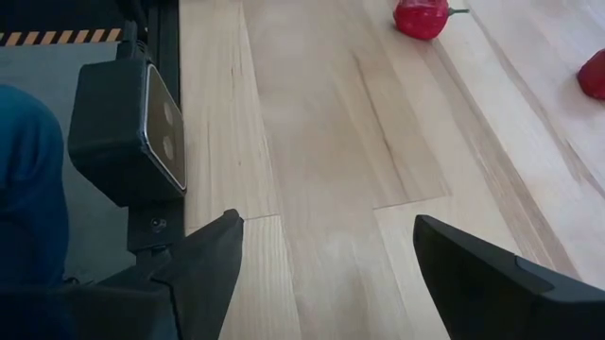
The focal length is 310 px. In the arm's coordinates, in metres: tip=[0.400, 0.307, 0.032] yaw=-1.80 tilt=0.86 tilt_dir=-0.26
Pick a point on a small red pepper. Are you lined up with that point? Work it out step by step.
Small red pepper: at (421, 15)
Going straight down, the gripper lands at: (325, 250)
Error right in the image ≈ 0.072 m
Error up in the image ≈ 0.159 m
Image right, in the arm's axes = (cos(yaw), sin(yaw)) = (cos(-1.80), sin(-1.80)) = (-0.227, -0.974)
Image up, in the arm's axes = (-sin(yaw), cos(yaw)) = (0.974, -0.227)
Move = error right × image right + error up × image up = 0.072 × (-0.227, -0.974) + 0.159 × (0.974, -0.227) = (0.139, -0.106) m
Goal = tip + move = (0.400, 0.307) + (0.139, -0.106) = (0.539, 0.201) m
Length of the move = √(0.139² + (-0.106)²) = 0.175 m
Lined up (within 0.02 m)? 0.175 ≥ 0.02, so no
